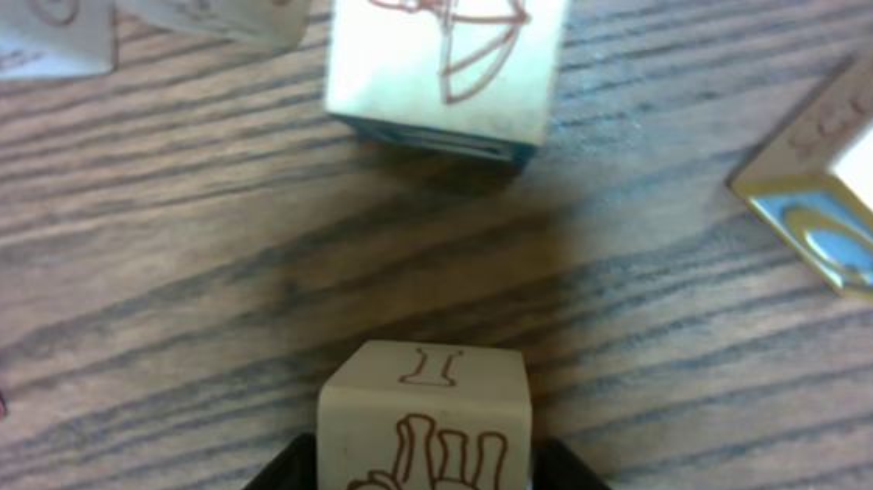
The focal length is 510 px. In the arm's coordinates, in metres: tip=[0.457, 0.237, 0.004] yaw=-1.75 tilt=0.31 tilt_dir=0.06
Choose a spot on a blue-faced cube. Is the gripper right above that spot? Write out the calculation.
Blue-faced cube: at (851, 187)
Going straight down, the gripper lands at: (441, 462)
Gap right in the image ~ 0.053 m
Gap up in the image ~ 0.050 m
Image right, in the arm's axes = (cos(yaw), sin(yaw)) = (cos(-1.75), sin(-1.75)) = (-0.178, -0.984)
Image up, in the arm's axes = (-sin(yaw), cos(yaw)) = (0.984, -0.178)
Move = gap right * image right + gap up * image up = 0.053 * (-0.178, -0.984) + 0.050 * (0.984, -0.178) = (0.040, -0.061) m
Goal = tip + move = (0.457, 0.237) + (0.040, -0.061) = (0.497, 0.176) m
Distance to move = sqrt(0.040**2 + (-0.061)**2) = 0.073 m
Lined up (within 0.02 m)? 0.073 >= 0.02, so no
